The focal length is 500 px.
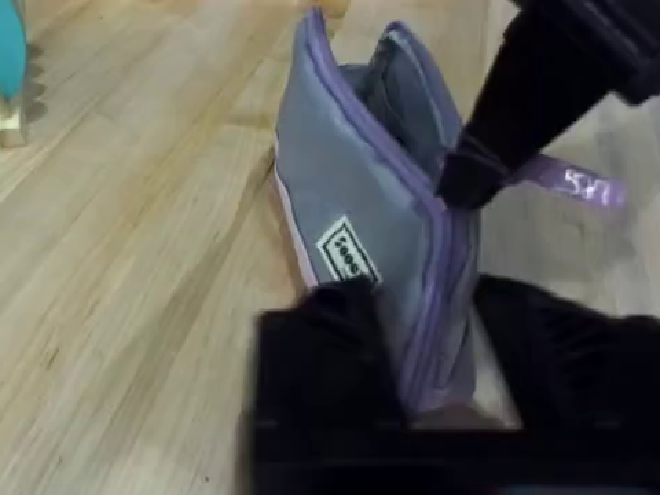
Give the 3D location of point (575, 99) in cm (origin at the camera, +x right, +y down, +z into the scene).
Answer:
(5.5, -3.3, 11.5)

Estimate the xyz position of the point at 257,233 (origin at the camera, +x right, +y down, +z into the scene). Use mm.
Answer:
(-44, -9, 301)

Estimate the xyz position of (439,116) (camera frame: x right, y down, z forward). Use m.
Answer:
(0.052, -0.062, 0.240)

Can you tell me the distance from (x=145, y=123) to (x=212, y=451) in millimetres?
234

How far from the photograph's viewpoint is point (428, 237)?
7.73 inches

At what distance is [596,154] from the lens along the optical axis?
39.8 cm

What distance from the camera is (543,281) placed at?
12.16 inches

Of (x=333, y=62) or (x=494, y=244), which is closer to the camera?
(x=333, y=62)

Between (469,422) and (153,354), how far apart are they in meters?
0.156

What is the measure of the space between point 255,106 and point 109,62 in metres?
0.123

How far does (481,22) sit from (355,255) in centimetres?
40.0

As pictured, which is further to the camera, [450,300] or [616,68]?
[450,300]

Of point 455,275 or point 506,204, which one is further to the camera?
point 506,204

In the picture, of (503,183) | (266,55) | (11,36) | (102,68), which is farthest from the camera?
(266,55)

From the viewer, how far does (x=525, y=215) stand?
34.4 cm

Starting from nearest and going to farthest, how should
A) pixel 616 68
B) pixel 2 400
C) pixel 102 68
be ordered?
pixel 616 68, pixel 2 400, pixel 102 68

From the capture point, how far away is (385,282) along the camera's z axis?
0.208 meters

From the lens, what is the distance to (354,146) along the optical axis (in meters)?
0.214

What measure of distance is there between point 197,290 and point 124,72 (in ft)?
0.701

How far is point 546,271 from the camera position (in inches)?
12.36

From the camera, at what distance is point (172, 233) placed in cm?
29.2

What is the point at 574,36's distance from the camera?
10.7 centimetres

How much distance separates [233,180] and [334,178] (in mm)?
122
